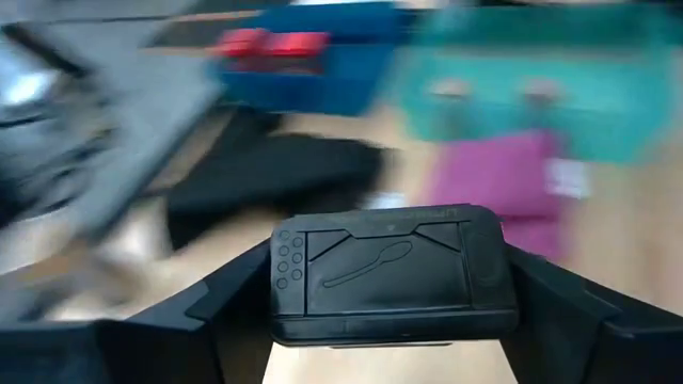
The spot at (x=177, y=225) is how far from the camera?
About 37.5 centimeters from the camera.

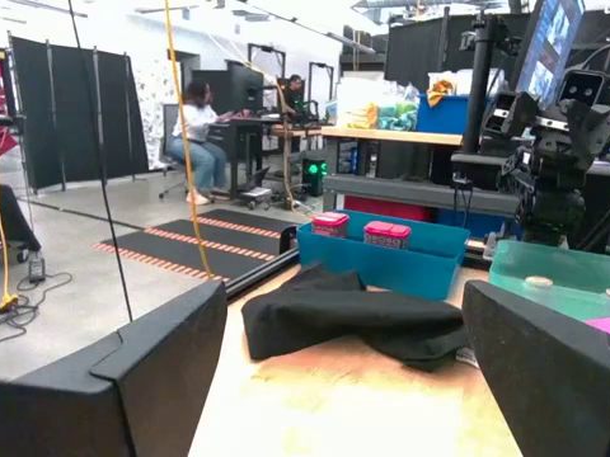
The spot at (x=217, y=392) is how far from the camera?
About 37.9 centimeters from the camera.

